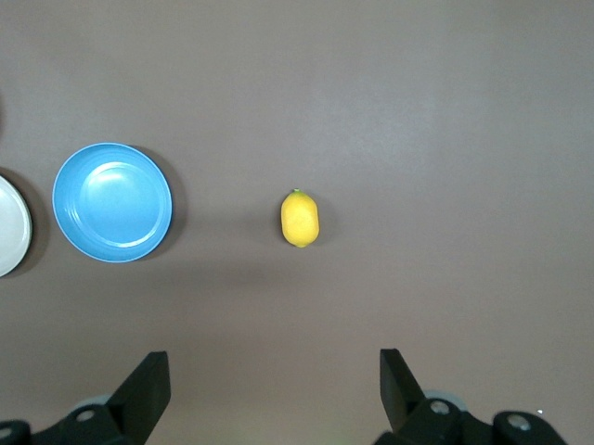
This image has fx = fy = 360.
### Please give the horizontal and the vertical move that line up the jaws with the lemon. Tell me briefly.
16mm to the right and 19mm up, roughly.

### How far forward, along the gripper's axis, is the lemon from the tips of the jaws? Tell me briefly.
382mm or so.

